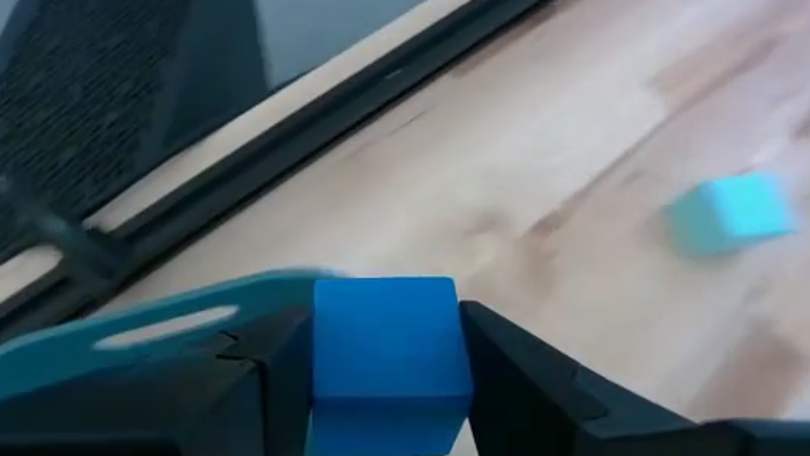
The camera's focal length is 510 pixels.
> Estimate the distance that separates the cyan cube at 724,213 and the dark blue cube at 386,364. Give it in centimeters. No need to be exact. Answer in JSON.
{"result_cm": 22}
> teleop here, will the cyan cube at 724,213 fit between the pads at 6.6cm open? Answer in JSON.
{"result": true}
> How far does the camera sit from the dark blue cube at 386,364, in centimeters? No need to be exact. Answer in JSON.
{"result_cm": 9}
